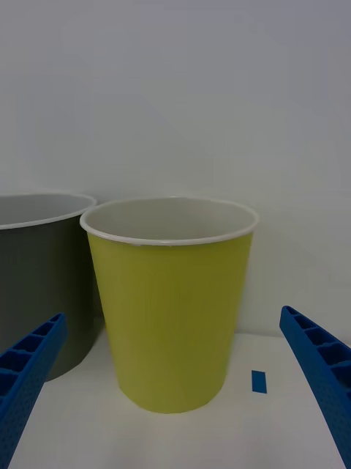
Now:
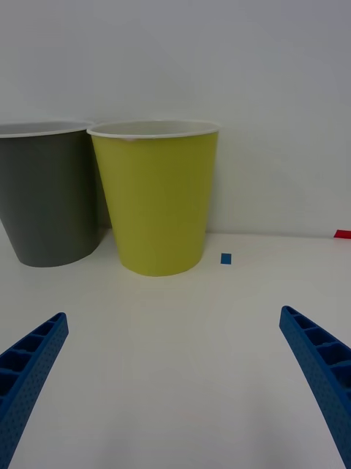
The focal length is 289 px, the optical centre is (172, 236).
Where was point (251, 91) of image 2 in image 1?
[292, 170]
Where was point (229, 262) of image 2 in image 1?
[263, 390]
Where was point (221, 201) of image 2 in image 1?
[250, 296]
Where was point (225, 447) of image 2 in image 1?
out of view
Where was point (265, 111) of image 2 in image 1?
[308, 194]
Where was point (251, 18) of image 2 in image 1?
[293, 90]
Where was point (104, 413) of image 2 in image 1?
out of view
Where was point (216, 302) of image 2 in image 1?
out of view
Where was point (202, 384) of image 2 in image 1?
out of view
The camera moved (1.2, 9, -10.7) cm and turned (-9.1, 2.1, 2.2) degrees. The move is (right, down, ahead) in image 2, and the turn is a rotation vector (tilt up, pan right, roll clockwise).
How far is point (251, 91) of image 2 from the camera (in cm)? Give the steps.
Match in image 1: (292, 170)
Lens distortion: small
Corrected for the turn = (292, 170) rotated by (9.1, -2.1, -2.2) degrees = (282, 116)
Disparity in x = 282 − 251 = 31 px
Pixels from centre = 282 − 172 = 110 px
Depth = (focal length × move right − pixels from centre × move ahead) / disparity = (289 × 1.2 − 110 × (-10.7)) / 31 = (346.8 − (-1177)) / 31 = 1523.8 / 31 = 49.2 cm
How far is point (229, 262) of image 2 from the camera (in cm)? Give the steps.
Match in image 1: (263, 390)
Lens distortion: small
Corrected for the turn = (263, 390) rotated by (9.1, -2.1, -2.2) degrees = (250, 331)
Disparity in y = 331 − 262 = 69 px
Pixels from centre = 331 − 236 = 95 px
Depth = (focal length × move down − pixels from centre × move ahead) / disparity = (289 × 9 − 95 × (-10.7)) / 69 = (2601 − (-1016.5)) / 69 = 3617.5 / 69 = 52.4 cm
